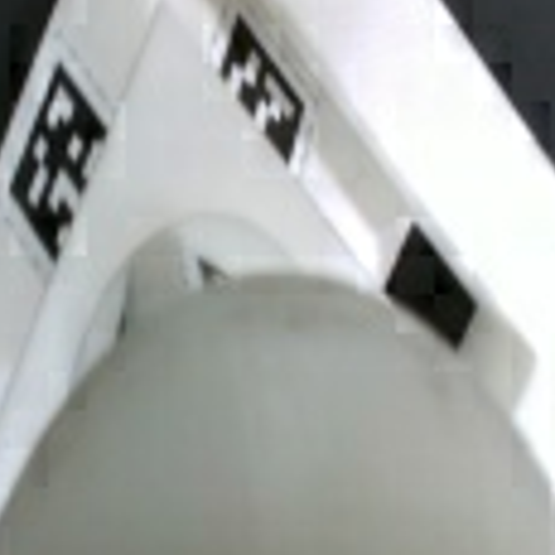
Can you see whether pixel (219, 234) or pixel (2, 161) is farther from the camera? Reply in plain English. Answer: Pixel (2, 161).
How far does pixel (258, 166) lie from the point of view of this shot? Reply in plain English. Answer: The camera is 5.0 inches from pixel (258, 166).
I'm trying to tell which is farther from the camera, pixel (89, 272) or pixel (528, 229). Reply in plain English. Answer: Looks like pixel (528, 229).
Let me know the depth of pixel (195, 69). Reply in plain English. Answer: The depth is 4.8 inches.
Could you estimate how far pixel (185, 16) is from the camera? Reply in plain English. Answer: 6.5 inches from the camera.
